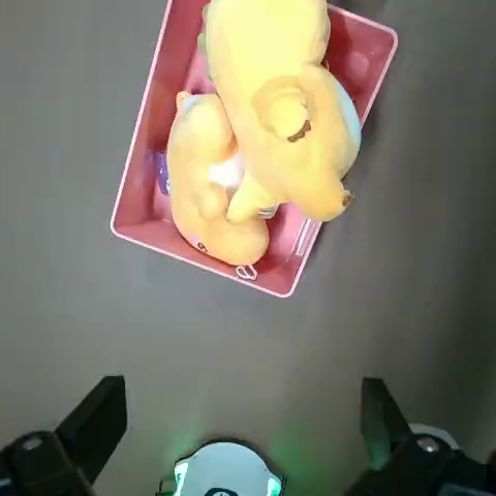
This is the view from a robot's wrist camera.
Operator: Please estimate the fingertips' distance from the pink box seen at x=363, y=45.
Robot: Looks like 43.5 cm.
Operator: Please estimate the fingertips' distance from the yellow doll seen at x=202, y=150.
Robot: Looks like 31.8 cm.
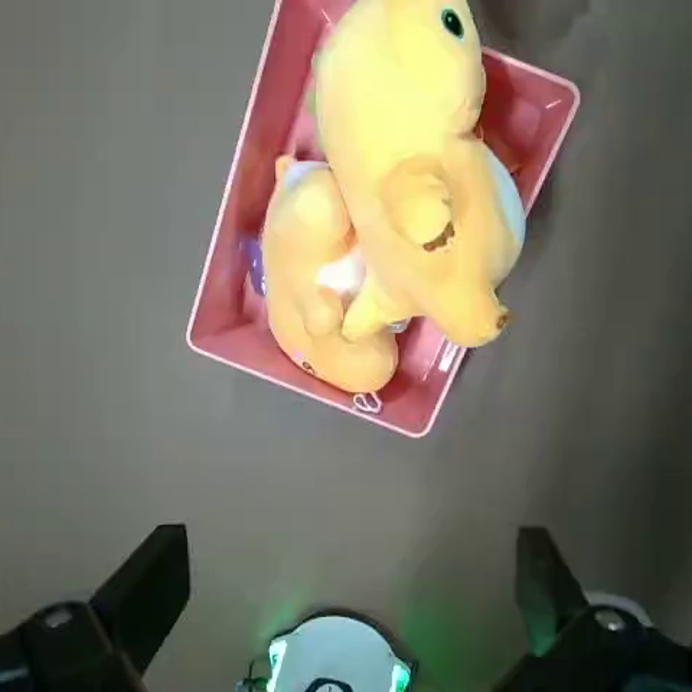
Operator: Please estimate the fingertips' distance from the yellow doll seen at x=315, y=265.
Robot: Looks like 31.9 cm.
